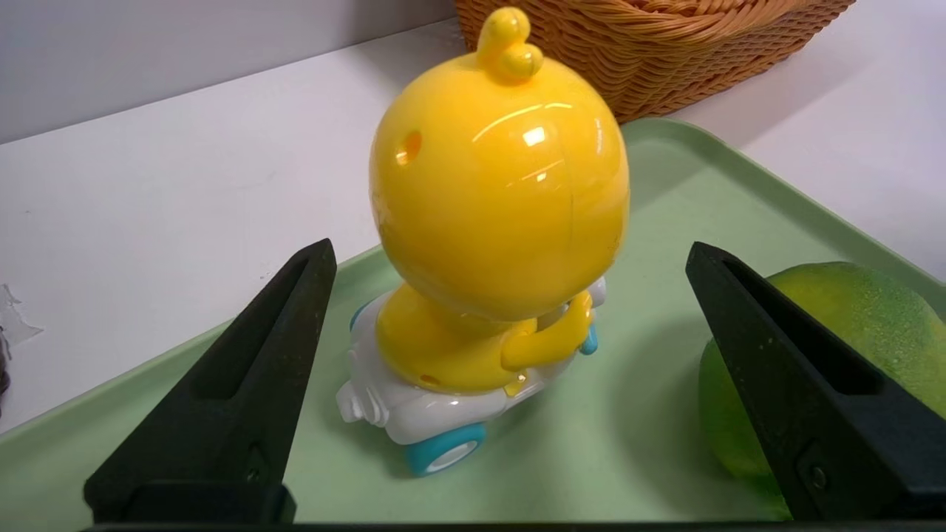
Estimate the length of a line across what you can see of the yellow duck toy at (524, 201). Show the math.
Physical size ≈ 4.6 cm
Opposite edges: (371, 201), (628, 201)
Size in the image = 628 - 371 = 257 px
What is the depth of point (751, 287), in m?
0.100
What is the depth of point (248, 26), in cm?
26.7
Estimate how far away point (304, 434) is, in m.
0.157
